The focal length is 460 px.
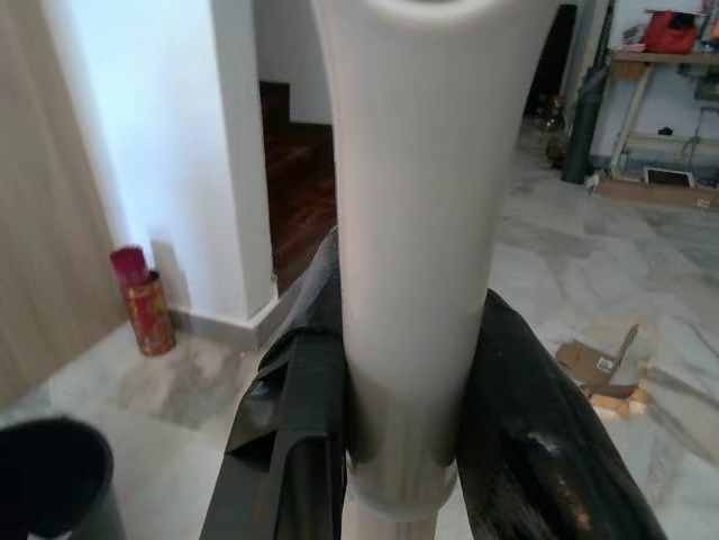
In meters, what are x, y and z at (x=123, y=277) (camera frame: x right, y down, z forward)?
(-0.597, 0.018, 1.130)

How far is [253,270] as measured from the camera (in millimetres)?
1201

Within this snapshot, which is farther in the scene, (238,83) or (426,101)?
(238,83)

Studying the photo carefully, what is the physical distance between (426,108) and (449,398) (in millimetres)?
43

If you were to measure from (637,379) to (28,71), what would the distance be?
163.7 cm

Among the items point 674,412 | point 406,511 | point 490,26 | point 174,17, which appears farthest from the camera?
point 674,412

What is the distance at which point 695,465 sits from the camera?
3.293ft

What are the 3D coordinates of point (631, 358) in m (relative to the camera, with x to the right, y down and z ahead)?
(0.761, 0.251, 1.301)

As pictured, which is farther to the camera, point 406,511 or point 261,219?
point 261,219

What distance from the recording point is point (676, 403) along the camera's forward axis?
1153 millimetres

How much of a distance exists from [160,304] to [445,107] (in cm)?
126.7

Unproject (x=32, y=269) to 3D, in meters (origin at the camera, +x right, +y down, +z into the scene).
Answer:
(-0.782, -0.001, 1.072)

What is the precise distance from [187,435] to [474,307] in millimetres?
1109

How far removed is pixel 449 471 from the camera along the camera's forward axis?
85 millimetres

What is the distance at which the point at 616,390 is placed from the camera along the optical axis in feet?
3.797

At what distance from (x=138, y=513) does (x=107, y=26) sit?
3.220ft

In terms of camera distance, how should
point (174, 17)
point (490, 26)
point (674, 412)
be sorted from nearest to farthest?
point (490, 26)
point (174, 17)
point (674, 412)

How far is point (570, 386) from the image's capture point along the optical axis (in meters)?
0.066

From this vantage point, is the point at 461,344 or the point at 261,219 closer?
the point at 461,344

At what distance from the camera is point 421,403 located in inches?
2.70

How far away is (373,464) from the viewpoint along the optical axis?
78 millimetres

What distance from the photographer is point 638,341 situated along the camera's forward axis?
4.483 ft

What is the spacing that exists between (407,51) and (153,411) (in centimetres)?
119.9
